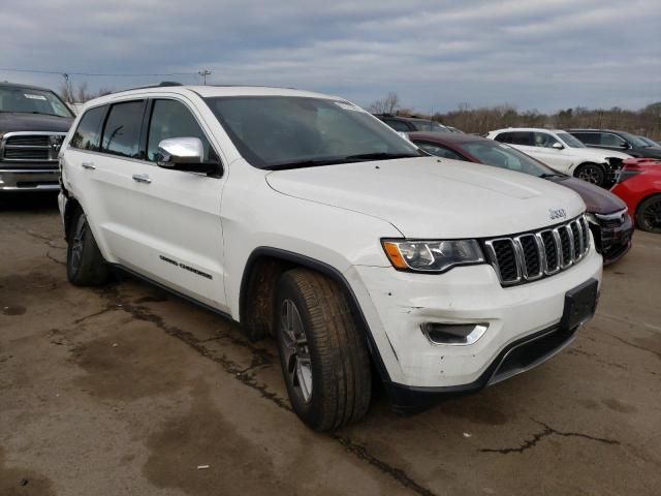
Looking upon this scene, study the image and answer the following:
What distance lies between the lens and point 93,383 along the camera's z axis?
3.36 meters

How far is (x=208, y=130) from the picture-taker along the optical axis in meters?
3.33

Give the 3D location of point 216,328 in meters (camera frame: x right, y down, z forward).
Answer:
(-0.87, 0.61, 4.21)

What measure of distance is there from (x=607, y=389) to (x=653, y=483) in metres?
0.92

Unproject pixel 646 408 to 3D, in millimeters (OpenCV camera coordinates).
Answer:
(1798, 915, 3168)

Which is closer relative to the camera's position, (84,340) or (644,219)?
(84,340)

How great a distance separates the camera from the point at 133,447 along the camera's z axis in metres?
2.72

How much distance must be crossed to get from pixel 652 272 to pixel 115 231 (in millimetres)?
5579

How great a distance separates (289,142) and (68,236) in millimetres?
2890

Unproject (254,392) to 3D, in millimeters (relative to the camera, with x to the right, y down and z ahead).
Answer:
(-448, 849, 3277)

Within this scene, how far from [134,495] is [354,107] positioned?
3.03 metres

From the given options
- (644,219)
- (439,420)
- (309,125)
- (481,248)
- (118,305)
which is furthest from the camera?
(644,219)

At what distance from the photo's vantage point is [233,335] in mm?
4102

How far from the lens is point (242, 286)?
10.0 feet

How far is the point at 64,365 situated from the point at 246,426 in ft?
4.77

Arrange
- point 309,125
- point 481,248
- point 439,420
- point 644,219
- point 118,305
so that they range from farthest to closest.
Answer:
point 644,219 → point 118,305 → point 309,125 → point 439,420 → point 481,248

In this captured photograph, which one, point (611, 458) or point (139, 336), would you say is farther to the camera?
point (139, 336)

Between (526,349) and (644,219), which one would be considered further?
(644,219)

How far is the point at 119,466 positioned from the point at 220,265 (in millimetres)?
1171

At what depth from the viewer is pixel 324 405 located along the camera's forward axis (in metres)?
2.62

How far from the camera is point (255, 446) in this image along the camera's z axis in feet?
8.99

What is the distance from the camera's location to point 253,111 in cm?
356

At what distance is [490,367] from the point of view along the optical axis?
2377mm
